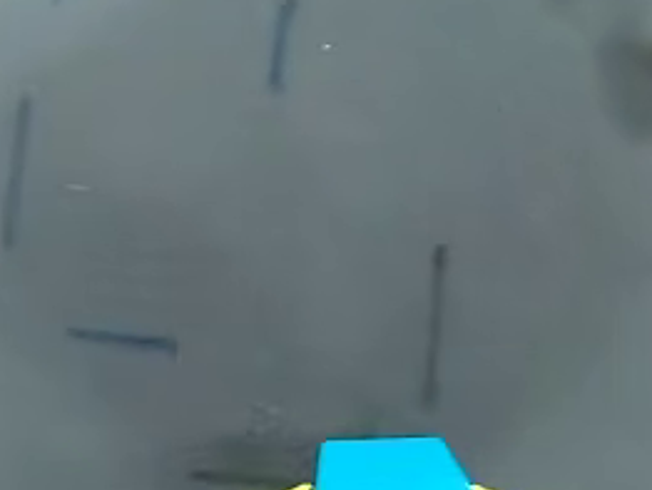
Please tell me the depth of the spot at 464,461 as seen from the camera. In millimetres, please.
131 mm
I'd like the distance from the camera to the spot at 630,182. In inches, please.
5.2 in
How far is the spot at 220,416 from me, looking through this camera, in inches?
5.4 in
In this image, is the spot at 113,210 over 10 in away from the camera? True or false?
false
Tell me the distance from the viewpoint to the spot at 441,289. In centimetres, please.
13.5 cm
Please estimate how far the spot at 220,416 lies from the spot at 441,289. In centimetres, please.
7.0 cm
